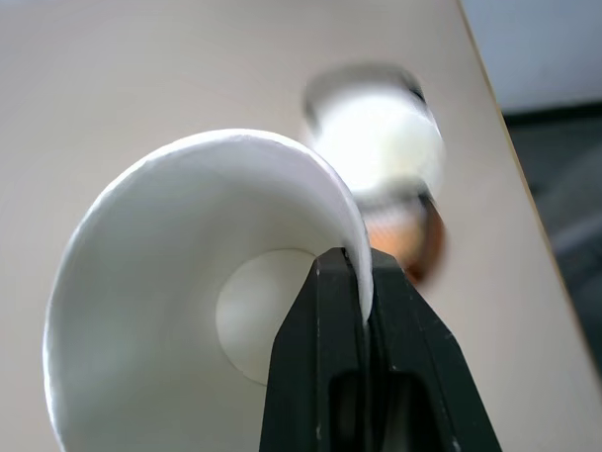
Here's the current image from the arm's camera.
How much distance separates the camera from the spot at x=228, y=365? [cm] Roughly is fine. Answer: 13 cm
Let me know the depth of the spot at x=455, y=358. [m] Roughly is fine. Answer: 0.06 m
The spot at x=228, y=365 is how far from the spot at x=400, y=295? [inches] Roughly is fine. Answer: 3 in
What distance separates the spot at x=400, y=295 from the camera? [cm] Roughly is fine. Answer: 7 cm
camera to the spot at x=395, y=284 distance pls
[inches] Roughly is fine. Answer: 3 in
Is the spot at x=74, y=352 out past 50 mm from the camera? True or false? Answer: True
